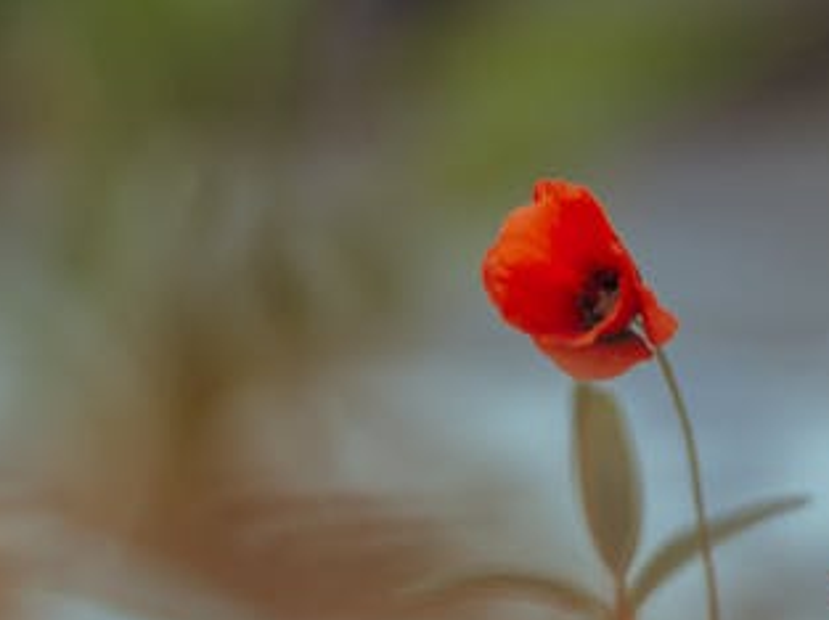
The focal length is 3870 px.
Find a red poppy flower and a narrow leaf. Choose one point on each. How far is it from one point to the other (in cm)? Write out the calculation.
Red poppy flower: pixel (573, 284), depth ≈ 86.2 cm
Narrow leaf: pixel (509, 589), depth ≈ 94.8 cm
Offset across the image ≈ 7.6 cm
Depth offset = 94.8 - 86.2 = 8.6 cm
Straight-line distance = sqrt(offset across the image^2 + depth offset^2) = sqrt(7.6^2 + 8.6^2) = 11.5 cm
